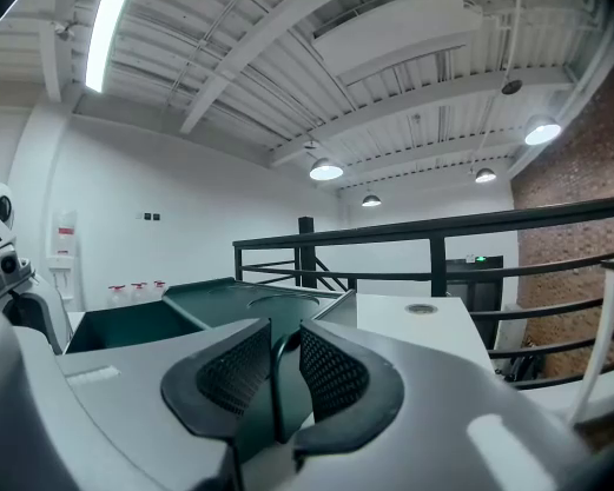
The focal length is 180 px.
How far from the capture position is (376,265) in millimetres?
4330

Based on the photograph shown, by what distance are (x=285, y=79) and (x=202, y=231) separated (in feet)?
8.116

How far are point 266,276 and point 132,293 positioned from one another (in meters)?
1.964

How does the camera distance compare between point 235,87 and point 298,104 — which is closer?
point 235,87

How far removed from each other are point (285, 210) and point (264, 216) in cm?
61.2

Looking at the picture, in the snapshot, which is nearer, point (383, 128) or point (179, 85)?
point (179, 85)

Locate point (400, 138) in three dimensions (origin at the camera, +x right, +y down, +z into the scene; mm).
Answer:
(1985, -2169, 3168)

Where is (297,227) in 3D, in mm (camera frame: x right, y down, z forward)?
(-213, -408, 4078)

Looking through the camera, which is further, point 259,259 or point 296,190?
point 296,190

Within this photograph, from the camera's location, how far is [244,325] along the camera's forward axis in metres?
0.094

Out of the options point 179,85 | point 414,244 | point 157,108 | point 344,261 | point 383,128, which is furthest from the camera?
point 344,261

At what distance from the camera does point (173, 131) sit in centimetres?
190.9

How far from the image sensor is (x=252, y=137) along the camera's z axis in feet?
9.582

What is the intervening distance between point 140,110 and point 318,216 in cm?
438.5

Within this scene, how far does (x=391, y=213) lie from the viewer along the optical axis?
5.005 m

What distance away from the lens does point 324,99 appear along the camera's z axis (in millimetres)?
2205

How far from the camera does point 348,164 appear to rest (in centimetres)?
431.4

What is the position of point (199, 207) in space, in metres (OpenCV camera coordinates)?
(-1.618, -0.566, 2.359)

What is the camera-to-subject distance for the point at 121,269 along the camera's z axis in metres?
1.522

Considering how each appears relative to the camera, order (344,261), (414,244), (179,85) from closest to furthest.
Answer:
(179,85) → (414,244) → (344,261)

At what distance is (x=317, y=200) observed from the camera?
4743 millimetres

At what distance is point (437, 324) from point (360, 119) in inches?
120.15

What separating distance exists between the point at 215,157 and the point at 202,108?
929 mm
